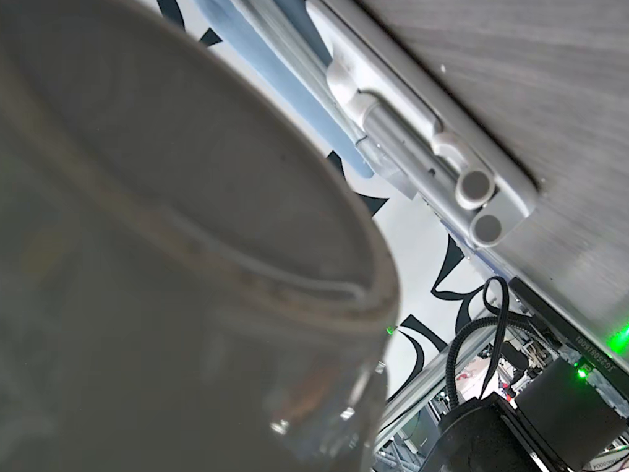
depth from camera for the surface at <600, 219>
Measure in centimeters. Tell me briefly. The distance from the camera to the surface at <600, 219> is 10.7 cm.
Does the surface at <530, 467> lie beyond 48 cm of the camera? no
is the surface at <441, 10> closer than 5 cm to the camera no
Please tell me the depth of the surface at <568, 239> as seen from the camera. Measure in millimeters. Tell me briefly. The depth of the surface at <568, 239> is 147 mm.
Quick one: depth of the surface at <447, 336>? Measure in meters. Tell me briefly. From the lens, the surface at <447, 336> is about 0.670 m away.
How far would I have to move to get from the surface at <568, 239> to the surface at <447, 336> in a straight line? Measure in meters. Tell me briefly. Measured point to point, the surface at <568, 239> and the surface at <447, 336> are 0.562 m apart.
